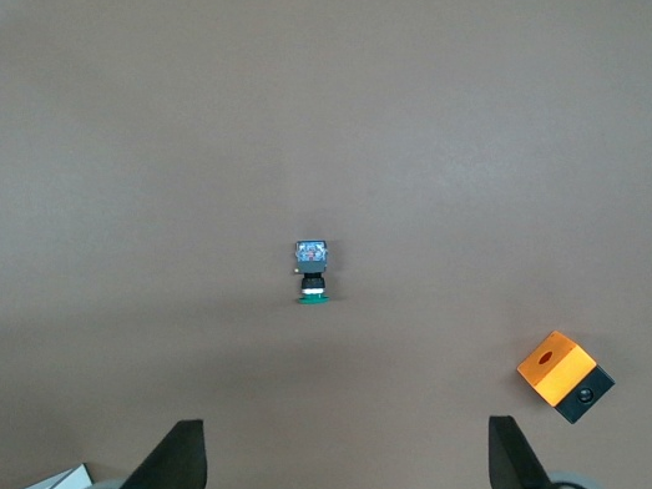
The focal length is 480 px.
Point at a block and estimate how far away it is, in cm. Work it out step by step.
Position in the image: (564, 373)
Opposite edges: (537, 347), (593, 403)
Size in the image = √((593 - 537)² + (403 - 347)²) = 79 px
True size ≈ 9.1 cm
Distance = focal length · true size / size in the image = 480 · 9.1 / 79 = 55.3 cm
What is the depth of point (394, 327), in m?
0.626
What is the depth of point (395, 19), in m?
0.596
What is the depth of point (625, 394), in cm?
62.9
